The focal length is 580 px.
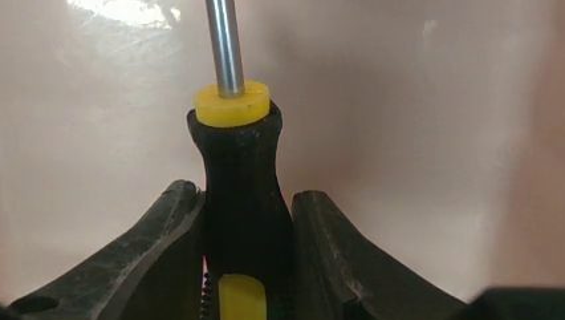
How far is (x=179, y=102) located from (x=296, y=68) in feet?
0.11

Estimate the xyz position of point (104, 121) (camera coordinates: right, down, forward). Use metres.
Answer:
(-0.052, -0.011, 0.166)

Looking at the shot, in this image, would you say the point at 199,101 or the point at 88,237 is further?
the point at 88,237

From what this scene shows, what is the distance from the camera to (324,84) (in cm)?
16.3

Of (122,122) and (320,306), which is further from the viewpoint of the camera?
(122,122)

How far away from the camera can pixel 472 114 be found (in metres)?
0.17

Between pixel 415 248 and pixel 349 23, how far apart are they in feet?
0.27

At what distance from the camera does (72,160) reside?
172 mm

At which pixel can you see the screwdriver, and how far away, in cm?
(242, 194), 12.4 cm

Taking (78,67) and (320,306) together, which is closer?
(320,306)

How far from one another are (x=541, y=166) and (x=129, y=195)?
0.12 meters

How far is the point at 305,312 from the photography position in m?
0.11

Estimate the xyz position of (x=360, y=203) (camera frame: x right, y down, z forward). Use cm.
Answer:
(2.4, 1.4, 18.4)

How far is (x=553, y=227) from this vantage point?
0.17 m

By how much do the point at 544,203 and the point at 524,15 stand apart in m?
0.06

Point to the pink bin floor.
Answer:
(421, 8)

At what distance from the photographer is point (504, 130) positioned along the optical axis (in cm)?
17.1

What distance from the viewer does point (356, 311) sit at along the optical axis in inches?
2.76

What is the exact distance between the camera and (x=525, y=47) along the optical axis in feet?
0.52
